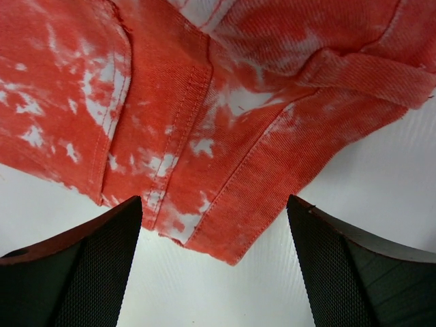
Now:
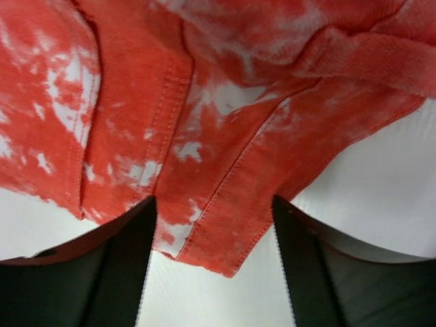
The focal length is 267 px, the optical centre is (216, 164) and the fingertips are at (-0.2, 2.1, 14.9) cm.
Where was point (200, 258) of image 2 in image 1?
[206, 246]
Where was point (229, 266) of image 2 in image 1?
[233, 255]
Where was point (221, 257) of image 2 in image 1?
[225, 246]
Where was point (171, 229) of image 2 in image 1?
[182, 217]
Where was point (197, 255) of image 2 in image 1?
[204, 243]
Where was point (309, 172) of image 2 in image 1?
[309, 170]
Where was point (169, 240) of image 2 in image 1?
[180, 228]
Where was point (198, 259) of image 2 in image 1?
[205, 246]
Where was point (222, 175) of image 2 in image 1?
[230, 171]
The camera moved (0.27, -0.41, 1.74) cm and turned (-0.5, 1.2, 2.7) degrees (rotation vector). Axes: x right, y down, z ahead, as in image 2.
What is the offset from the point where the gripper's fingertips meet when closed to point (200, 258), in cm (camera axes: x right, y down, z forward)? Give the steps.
In image 1: (206, 246)
Lens distortion: small
With the camera's turn undone = (206, 246) rotated by (0.5, -1.2, -2.7) degrees = (204, 244)
Shift in y = 244 - 258 = -14 px
Pixels from centre = 244 - 164 = 80 px
Depth = (focal length · move down - pixels from centre · move ahead) / shift = (267 · (-0.41) - 80 · 1.74) / (-14) = (-109.47 - 139.2) / (-14) = -248.67 / (-14) = 17.8 cm
Right of the camera = (x - centre x) · depth / focal length = (200 - 216) · 17.8 / 267 = -1.1 cm
Down from the camera = (y - centre y) · depth / focal length = (258 - 164) · 17.8 / 267 = 6.3 cm
Offset = (right, down, depth) - fingertips = (-1.1, 6.3, 17.8) - (-0.2, 2.1, 14.9) = (-0.9, 4.2, 2.9) cm
Between the fingers? no
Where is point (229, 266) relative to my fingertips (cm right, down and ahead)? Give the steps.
In image 1: (233, 255)
Lens distortion: small
With the camera's turn undone = (233, 255) rotated by (0.5, -1.2, -2.7) degrees = (232, 252)
Shift in y = 252 - 266 = -14 px
Pixels from centre = 252 - 164 = 88 px
Depth = (focal length · move down - pixels from centre · move ahead) / shift = (267 · (-0.41) - 88 · 1.74) / (-14) = (-109.47 - 153.12) / (-14) = -262.59 / (-14) = 18.8 cm
Right of the camera = (x - centre x) · depth / focal length = (229 - 216) · 18.8 / 267 = 0.9 cm
Down from the camera = (y - centre y) · depth / focal length = (266 - 164) · 18.8 / 267 = 7.2 cm
Offset = (right, down, depth) - fingertips = (0.9, 7.2, 18.8) - (-0.2, 2.1, 14.9) = (1.1, 5.1, 3.9) cm
Between the fingers? no
